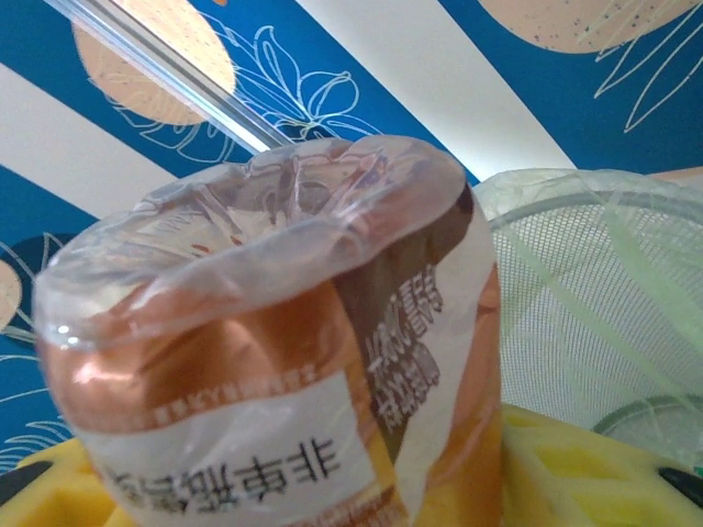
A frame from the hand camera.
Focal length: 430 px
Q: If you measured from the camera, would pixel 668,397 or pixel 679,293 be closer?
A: Going with pixel 679,293.
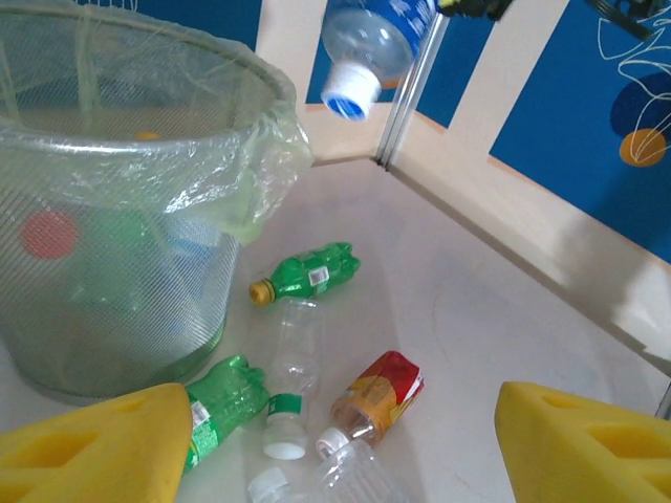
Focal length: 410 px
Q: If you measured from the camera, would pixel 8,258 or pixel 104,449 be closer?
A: Going with pixel 104,449.
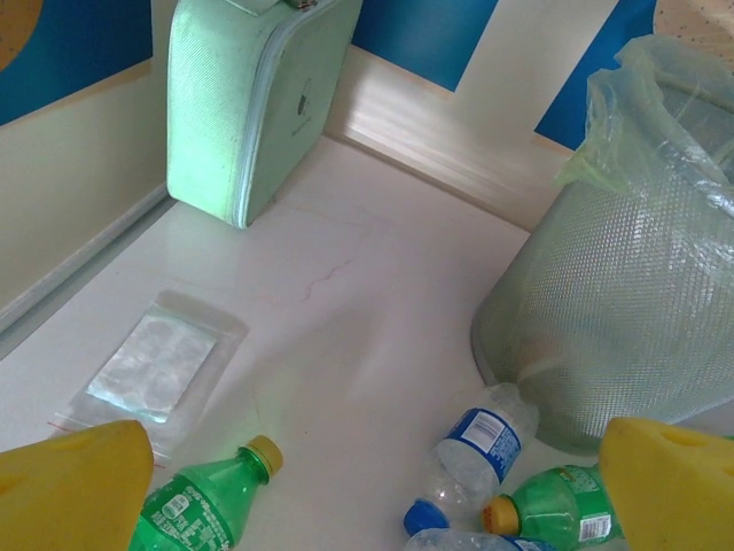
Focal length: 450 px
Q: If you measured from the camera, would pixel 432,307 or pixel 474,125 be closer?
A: Going with pixel 432,307.
